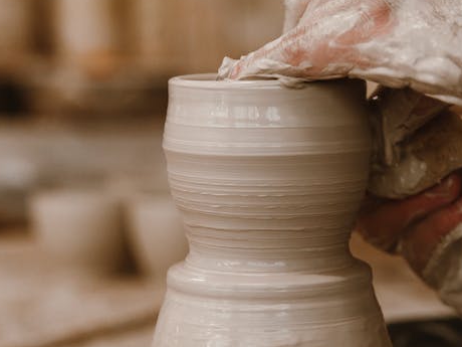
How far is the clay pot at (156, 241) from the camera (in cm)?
253.7
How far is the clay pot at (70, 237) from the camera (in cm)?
265.2
